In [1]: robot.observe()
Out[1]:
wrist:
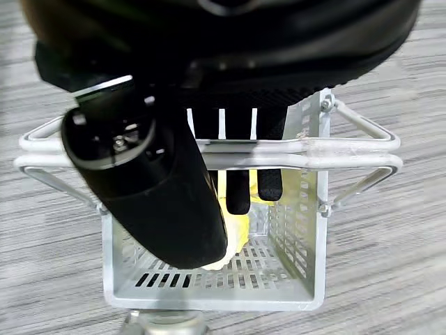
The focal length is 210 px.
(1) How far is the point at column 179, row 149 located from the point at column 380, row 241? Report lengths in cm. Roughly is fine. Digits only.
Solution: 76
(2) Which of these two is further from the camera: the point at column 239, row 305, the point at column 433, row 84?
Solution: point at column 433, row 84
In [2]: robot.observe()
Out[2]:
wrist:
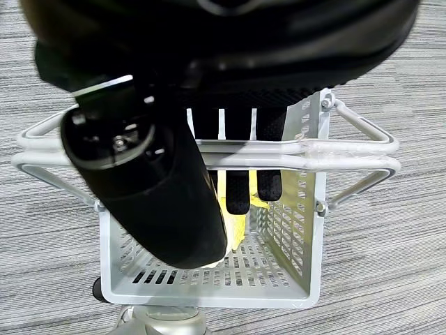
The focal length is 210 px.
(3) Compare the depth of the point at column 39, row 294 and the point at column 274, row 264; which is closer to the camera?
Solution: point at column 274, row 264
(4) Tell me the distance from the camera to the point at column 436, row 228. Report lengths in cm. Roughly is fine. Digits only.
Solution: 68
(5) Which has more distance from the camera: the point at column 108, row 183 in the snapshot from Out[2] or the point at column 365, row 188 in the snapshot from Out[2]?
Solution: point at column 365, row 188 in the snapshot from Out[2]
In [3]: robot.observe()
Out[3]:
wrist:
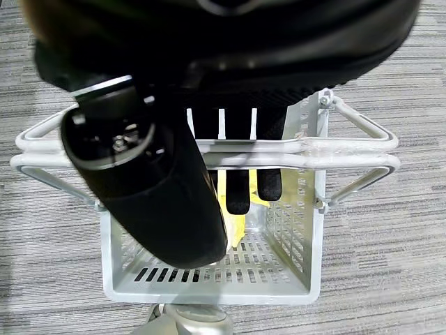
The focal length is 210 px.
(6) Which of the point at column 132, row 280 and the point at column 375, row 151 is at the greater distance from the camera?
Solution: point at column 132, row 280
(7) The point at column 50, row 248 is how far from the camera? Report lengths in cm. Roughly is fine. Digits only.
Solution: 57
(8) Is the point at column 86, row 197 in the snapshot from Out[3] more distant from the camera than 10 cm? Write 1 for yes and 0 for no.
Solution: 1
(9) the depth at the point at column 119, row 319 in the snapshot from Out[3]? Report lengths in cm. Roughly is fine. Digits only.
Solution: 53
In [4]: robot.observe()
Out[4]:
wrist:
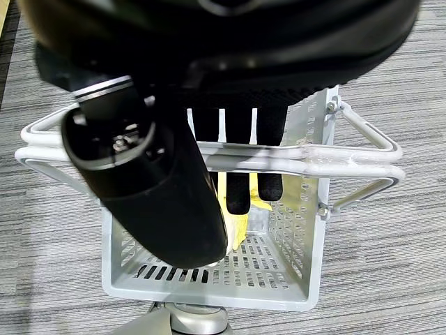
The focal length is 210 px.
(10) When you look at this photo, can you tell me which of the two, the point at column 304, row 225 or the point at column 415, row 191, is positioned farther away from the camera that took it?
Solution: point at column 415, row 191
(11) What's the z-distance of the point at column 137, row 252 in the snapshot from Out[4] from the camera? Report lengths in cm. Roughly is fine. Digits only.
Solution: 32
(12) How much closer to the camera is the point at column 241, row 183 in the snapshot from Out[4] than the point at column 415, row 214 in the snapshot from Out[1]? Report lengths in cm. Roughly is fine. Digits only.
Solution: 51
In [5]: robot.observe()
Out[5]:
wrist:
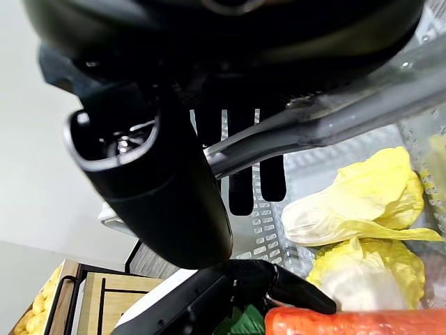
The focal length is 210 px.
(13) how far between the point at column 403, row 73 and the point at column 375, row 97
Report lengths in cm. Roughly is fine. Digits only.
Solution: 1
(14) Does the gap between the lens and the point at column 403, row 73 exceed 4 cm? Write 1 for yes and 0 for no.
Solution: 1
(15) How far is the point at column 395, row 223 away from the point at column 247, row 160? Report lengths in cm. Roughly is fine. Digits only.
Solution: 20
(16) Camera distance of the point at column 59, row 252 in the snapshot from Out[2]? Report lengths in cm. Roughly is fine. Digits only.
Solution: 54
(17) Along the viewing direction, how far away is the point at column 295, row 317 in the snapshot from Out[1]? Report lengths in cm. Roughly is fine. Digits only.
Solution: 55
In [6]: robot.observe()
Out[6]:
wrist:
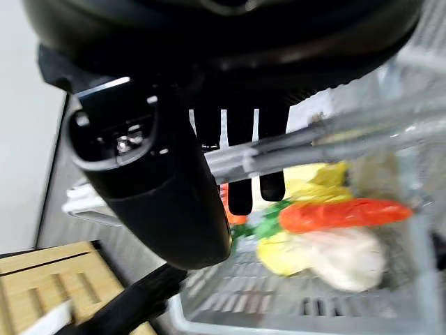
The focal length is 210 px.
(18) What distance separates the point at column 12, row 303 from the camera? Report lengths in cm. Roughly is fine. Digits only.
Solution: 77
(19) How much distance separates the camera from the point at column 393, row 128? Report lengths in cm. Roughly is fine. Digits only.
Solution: 8
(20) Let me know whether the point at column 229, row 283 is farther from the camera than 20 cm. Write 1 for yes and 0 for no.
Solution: 1
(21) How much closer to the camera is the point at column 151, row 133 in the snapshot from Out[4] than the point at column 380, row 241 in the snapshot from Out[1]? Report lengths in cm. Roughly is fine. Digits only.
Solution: 56
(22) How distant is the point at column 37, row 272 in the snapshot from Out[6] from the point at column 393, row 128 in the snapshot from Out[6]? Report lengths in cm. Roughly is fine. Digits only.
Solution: 130
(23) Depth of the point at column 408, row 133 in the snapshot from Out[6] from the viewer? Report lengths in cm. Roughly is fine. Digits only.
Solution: 8
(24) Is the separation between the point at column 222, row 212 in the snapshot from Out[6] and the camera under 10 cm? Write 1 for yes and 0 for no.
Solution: 1
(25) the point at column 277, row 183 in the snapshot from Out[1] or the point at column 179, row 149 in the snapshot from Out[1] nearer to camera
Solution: point at column 179, row 149 in the snapshot from Out[1]
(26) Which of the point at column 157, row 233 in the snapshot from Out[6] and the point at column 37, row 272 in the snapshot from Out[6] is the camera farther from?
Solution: point at column 37, row 272 in the snapshot from Out[6]
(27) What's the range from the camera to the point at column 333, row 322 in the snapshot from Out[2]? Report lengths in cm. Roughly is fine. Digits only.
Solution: 57
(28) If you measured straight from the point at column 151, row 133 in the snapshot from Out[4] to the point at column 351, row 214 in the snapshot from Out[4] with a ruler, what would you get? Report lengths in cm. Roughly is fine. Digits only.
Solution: 70
